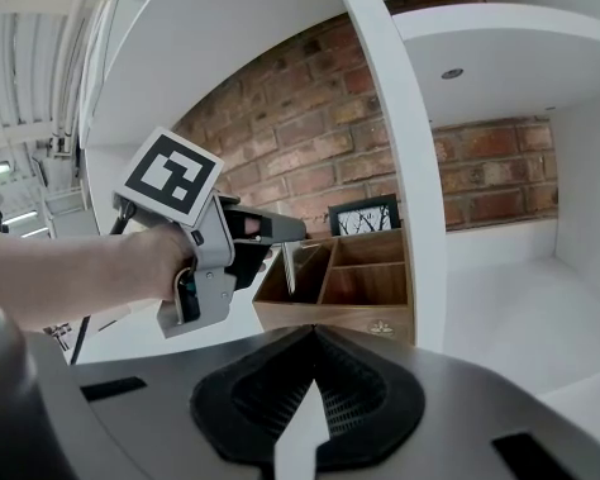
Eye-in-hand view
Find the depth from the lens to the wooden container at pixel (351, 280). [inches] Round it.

9 inches

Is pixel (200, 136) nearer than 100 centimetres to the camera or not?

yes

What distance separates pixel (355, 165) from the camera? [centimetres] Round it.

36 centimetres

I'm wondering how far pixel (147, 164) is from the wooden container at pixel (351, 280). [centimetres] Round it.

23 centimetres

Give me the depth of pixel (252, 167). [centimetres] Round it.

48 centimetres

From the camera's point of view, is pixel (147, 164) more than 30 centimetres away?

no

